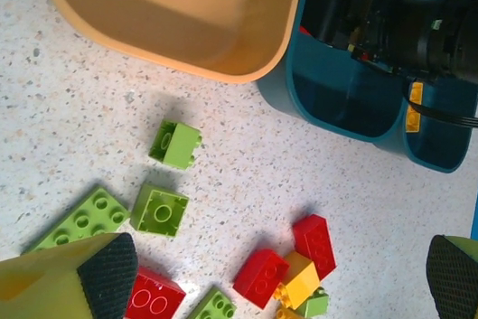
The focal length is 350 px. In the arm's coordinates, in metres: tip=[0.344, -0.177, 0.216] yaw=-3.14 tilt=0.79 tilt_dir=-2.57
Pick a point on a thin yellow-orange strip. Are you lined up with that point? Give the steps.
Thin yellow-orange strip: pixel (413, 122)
Going straight down, the gripper lands at: (97, 153)
Gap right in the picture ≈ 0.365 m
Gap up in the picture ≈ 0.008 m
Picture right, in the arm's axes = (cos(yaw), sin(yaw)) = (cos(-3.14), sin(-3.14)) = (-1.000, -0.002)
Picture up, in the arm's axes = (-sin(yaw), cos(yaw)) = (0.002, -1.000)
Move = gap right × picture right + gap up × picture up = 0.365 × (-1.000, -0.002) + 0.008 × (0.002, -1.000) = (-0.365, -0.009) m
Target = tip + move = (0.344, -0.177) + (-0.365, -0.009) = (-0.021, -0.186) m
Length of the move = √((-0.365)² + (-0.009)²) = 0.365 m
Lined up (within 0.02 m)? 0.365 ≥ 0.02, so no
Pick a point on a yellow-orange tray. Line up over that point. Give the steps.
Yellow-orange tray: pixel (214, 15)
Going straight down, the gripper lands at: (97, 153)
Gap right in the picture ≈ 0.092 m
Gap up in the picture ≈ 0.109 m
Picture right, in the arm's axes = (cos(yaw), sin(yaw)) = (cos(-3.14), sin(-3.14)) = (-1.000, -0.002)
Picture up, in the arm's axes = (-sin(yaw), cos(yaw)) = (0.002, -1.000)
Move = gap right × picture right + gap up × picture up = 0.092 × (-1.000, -0.002) + 0.109 × (0.002, -1.000) = (-0.092, -0.109) m
Target = tip + move = (0.344, -0.177) + (-0.092, -0.109) = (0.252, -0.286) m
Length of the move = √((-0.092)² + (-0.109)²) = 0.143 m
Lined up before moving (within 0.02 m)? 0.143 ≥ 0.02, so no
